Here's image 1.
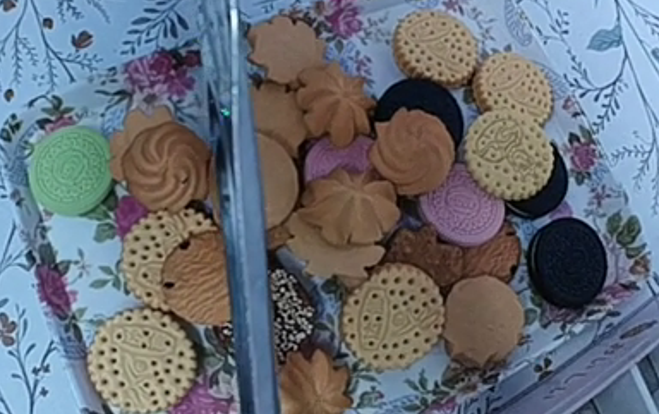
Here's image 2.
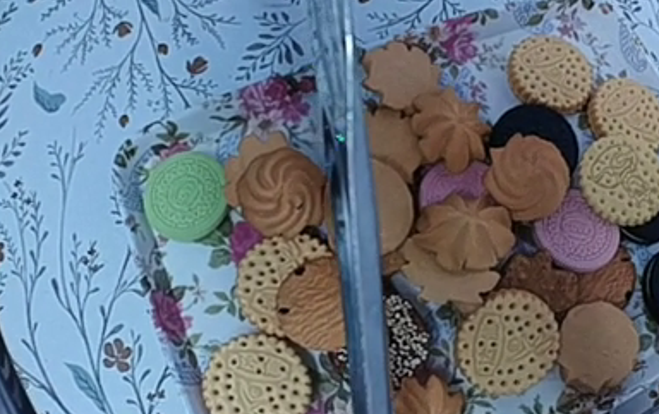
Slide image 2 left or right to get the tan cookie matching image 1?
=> left
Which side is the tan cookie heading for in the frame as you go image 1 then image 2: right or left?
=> right
